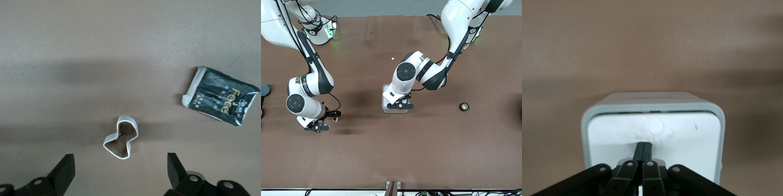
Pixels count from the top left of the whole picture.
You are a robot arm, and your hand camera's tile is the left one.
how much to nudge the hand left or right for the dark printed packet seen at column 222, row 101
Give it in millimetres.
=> right: 116 millimetres
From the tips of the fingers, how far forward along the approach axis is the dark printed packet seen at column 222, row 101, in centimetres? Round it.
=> 2 centimetres
